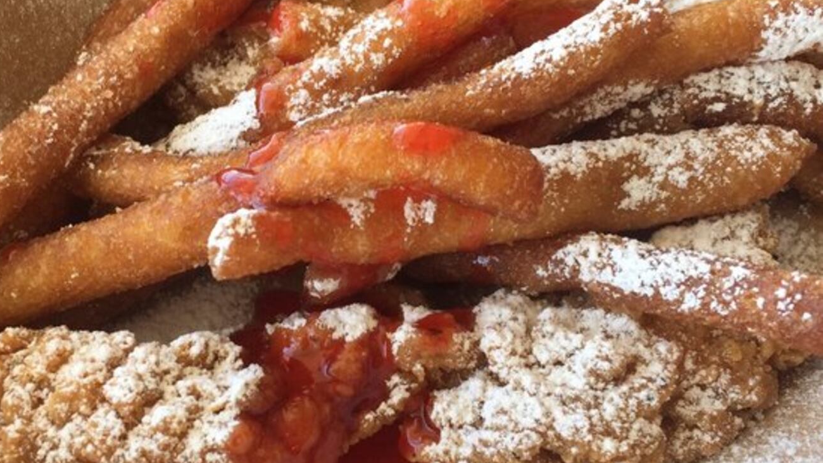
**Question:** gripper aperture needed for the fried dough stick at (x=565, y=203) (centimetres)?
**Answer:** around 1.3 centimetres

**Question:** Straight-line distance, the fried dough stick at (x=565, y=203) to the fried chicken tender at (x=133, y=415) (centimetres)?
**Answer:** around 7.0 centimetres

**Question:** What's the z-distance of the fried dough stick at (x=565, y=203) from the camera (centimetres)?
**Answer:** around 23.9 centimetres

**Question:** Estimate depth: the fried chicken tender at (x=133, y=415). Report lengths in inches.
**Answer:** around 9.1 inches

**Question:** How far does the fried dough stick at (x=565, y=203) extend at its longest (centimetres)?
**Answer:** around 9.0 centimetres

